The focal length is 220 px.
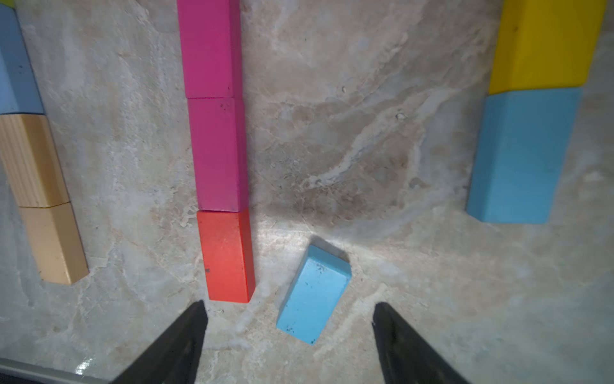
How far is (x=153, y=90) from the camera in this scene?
0.136 m

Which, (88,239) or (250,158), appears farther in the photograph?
(88,239)

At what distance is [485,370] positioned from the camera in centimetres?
14.4

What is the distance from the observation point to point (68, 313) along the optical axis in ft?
0.646

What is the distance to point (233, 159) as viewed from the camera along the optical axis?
0.402 ft

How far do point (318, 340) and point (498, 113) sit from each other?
16.9cm

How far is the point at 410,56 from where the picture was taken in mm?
111

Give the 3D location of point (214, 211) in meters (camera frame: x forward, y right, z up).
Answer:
(0.133, -0.049, -0.011)

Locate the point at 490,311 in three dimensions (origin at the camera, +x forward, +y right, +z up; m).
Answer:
(0.135, 0.124, -0.070)

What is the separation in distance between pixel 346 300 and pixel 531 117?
0.134 metres

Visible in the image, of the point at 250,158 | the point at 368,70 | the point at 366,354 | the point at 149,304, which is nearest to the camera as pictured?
the point at 368,70

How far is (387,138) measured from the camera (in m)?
0.121

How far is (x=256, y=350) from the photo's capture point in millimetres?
172

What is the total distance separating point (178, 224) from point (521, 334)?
0.236 m

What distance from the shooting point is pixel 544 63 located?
0.092m

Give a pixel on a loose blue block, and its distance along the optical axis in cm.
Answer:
(312, 292), 13.6 cm

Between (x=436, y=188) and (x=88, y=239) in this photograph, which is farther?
(x=88, y=239)

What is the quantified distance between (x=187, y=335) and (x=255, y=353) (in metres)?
0.119
